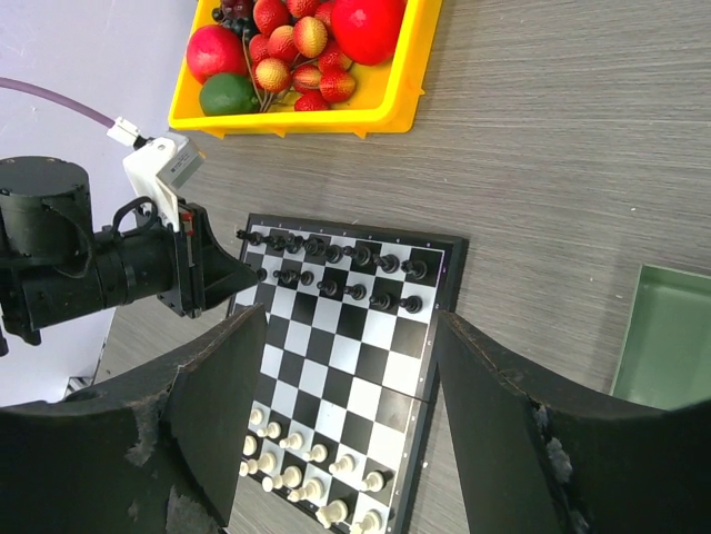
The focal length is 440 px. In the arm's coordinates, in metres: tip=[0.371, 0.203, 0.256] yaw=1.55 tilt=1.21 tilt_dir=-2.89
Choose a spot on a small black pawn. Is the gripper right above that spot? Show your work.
Small black pawn: pixel (357, 292)
Where the gripper would land: (529, 352)
Gap right in the picture ≈ -0.147 m
Gap up in the picture ≈ 0.060 m
Picture right, in the arm's axes = (cos(yaw), sin(yaw)) = (cos(1.55), sin(1.55)) = (0.021, 1.000)
Picture up, in the arm's axes = (-sin(yaw), cos(yaw)) = (-1.000, 0.021)
Move = gap right × picture right + gap up × picture up = -0.147 × (0.021, 1.000) + 0.060 × (-1.000, 0.021) = (-0.063, -0.146) m
New position = tip + move = (0.371, 0.203) + (-0.063, -0.146) = (0.308, 0.057) m
Distance to move = √((-0.063)² + (-0.146)²) = 0.159 m
Lined up (within 0.02 m)? 0.159 ≥ 0.02, so no
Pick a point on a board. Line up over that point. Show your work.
Board: pixel (349, 375)
Where the gripper would land: (529, 352)
Gap right in the picture ≈ -0.161 m
Gap up in the picture ≈ -0.017 m
Picture right, in the arm's axes = (cos(yaw), sin(yaw)) = (cos(1.55), sin(1.55)) = (0.021, 1.000)
Picture up, in the arm's axes = (-sin(yaw), cos(yaw)) = (-1.000, 0.021)
Move = gap right × picture right + gap up × picture up = -0.161 × (0.021, 1.000) + (-0.017) × (-1.000, 0.021) = (0.014, -0.161) m
New position = tip + move = (0.371, 0.203) + (0.014, -0.161) = (0.385, 0.042) m
Distance to move = √(0.014² + (-0.161)²) = 0.162 m
Lined up before the move (within 0.02 m)? 0.162 ≥ 0.02, so no
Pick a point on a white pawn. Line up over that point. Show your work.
White pawn: pixel (319, 453)
Where the gripper would land: (529, 352)
Gap right in the picture ≈ -0.194 m
Gap up in the picture ≈ -0.089 m
Picture right, in the arm's axes = (cos(yaw), sin(yaw)) = (cos(1.55), sin(1.55)) = (0.021, 1.000)
Picture up, in the arm's axes = (-sin(yaw), cos(yaw)) = (-1.000, 0.021)
Move = gap right × picture right + gap up × picture up = -0.194 × (0.021, 1.000) + (-0.089) × (-1.000, 0.021) = (0.085, -0.196) m
New position = tip + move = (0.371, 0.203) + (0.085, -0.196) = (0.456, 0.007) m
Distance to move = √(0.085² + (-0.196)²) = 0.214 m
Lined up before the move (within 0.02 m)? 0.214 ≥ 0.02, so no
